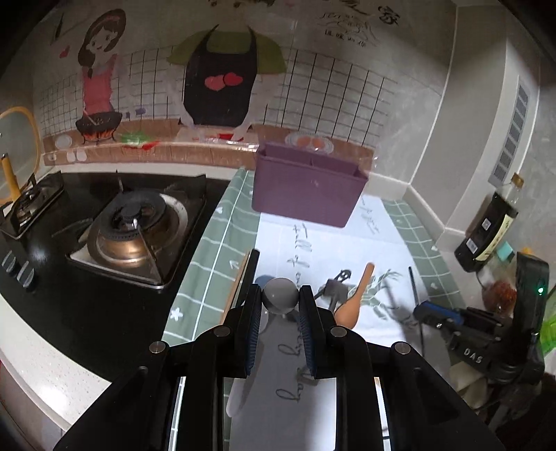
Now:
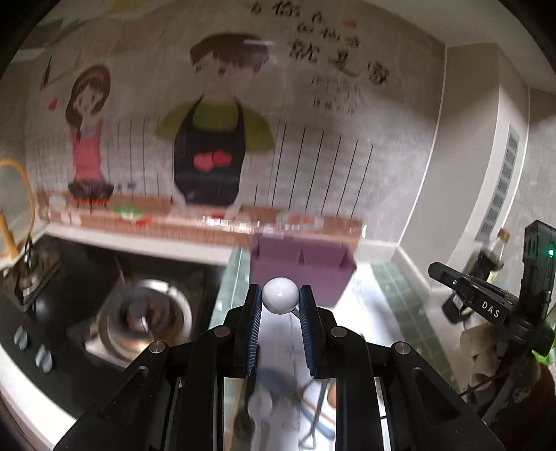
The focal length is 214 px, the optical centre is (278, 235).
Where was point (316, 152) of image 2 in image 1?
[327, 77]
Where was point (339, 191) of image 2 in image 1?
[349, 118]
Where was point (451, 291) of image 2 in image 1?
[464, 236]
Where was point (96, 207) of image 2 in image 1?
[103, 139]
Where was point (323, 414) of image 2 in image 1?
hidden
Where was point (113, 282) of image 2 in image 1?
[111, 199]
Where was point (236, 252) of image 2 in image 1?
[242, 170]
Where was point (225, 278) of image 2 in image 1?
[227, 189]
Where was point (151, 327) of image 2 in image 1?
[143, 228]
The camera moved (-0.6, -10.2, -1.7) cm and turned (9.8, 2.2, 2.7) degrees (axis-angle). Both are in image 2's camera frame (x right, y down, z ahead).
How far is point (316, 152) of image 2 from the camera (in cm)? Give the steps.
In image 1: (327, 77)
Lens distortion: too large to triangulate
Depth: about 43.7 cm
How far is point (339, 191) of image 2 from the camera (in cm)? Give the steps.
In image 1: (349, 118)
Lens distortion: too large to triangulate
Depth: about 48.7 cm
